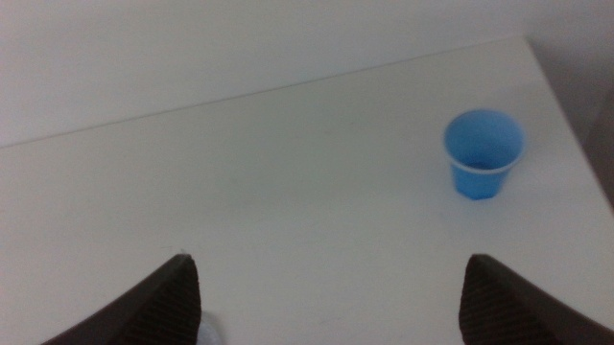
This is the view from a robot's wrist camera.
Prompt: How far forward is the cup, measured from the fingertips along where the gripper points?
Response: The along-axis distance from the fingertips to the cup works out to 12.1 inches.

Prompt: How far across, left or right, is the cup from the jaws?
Response: Relative to the jaws, the side-to-side position of the cup is 6.4 inches to the right.

